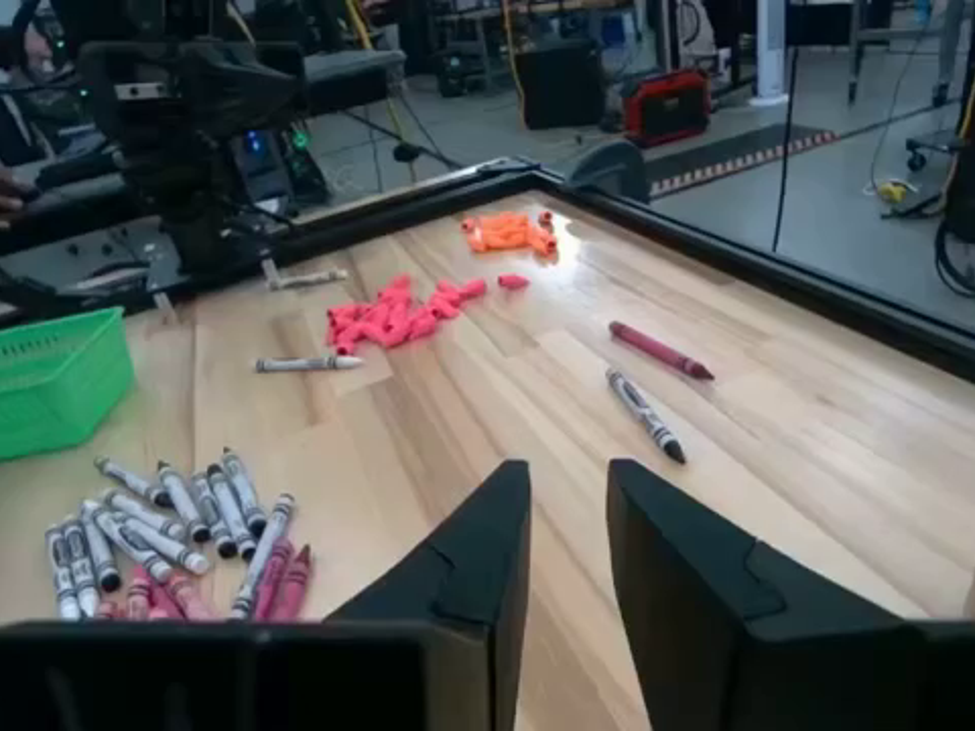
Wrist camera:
Question: to reach the pink-maroon crayon at (283, 549) do the jaws go right?
Answer: no

Question: distance from camera to the pink-maroon crayon at (283, 549), in centimetres?
Answer: 31.5 centimeters

Question: How much farther forward along the gripper's pointing direction is the maroon crayon at (622, 331) than the fingertips, in centimetres?
Answer: 32.2 centimeters

Question: Relative to my gripper, is the maroon crayon at (622, 331) on the left or the right?
Answer: right

Question: Tell me whether the hand should shift up or down, as the wrist camera sees it, to point at the pink-maroon crayon at (283, 549).
Answer: down

